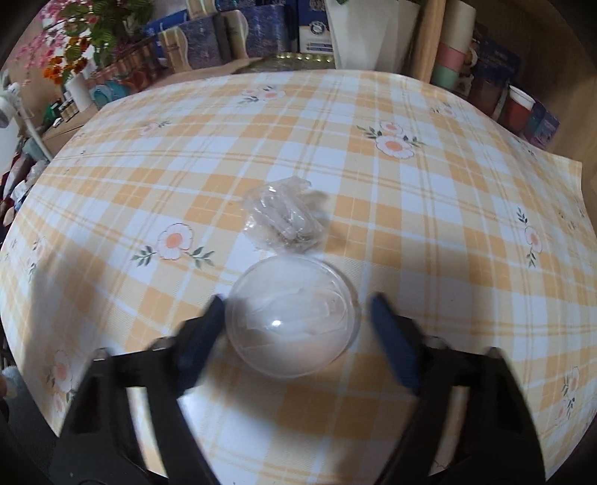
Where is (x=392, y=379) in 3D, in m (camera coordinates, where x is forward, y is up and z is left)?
(0.099, -0.075, -0.050)

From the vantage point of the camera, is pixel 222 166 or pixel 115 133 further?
pixel 115 133

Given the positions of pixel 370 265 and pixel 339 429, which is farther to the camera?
pixel 370 265

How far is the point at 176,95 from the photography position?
300 mm

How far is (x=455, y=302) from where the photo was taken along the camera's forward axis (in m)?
0.118

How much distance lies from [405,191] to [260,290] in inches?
5.14

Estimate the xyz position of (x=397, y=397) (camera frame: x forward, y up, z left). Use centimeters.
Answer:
(9.3, -8.4, -5.3)

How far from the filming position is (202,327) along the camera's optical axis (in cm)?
8.4

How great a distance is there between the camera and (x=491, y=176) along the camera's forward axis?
0.182 m

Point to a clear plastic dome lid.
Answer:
(295,317)

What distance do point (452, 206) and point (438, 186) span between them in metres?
0.022

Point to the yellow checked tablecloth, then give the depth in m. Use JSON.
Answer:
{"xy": [373, 209], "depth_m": 0.156}

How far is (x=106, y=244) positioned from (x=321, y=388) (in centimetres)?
19.6

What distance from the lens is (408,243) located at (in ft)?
0.463

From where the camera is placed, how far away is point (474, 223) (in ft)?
0.489

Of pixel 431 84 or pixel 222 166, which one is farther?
pixel 431 84

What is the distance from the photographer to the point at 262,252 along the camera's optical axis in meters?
0.141

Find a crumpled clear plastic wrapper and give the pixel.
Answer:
[284, 216]

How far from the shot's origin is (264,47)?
17.74 inches

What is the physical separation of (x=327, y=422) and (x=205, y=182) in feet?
0.616
